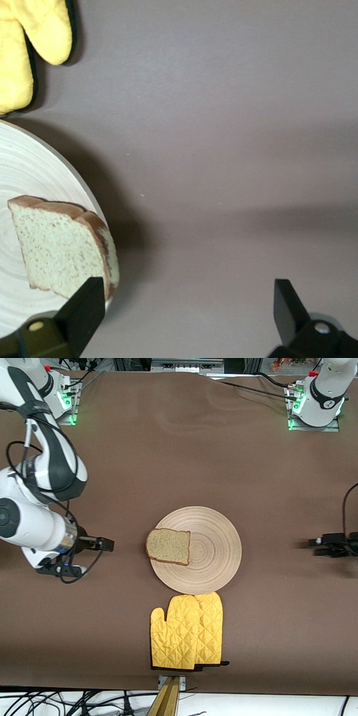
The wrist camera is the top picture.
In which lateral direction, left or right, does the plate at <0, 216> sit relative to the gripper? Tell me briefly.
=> Aligning the TCP with the plate at <0, 216> requires a shift to the left.
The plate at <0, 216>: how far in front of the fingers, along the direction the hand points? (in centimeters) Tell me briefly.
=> Along the tool axis, the plate at <0, 216> sits beyond the tool tip by 19.7 cm.
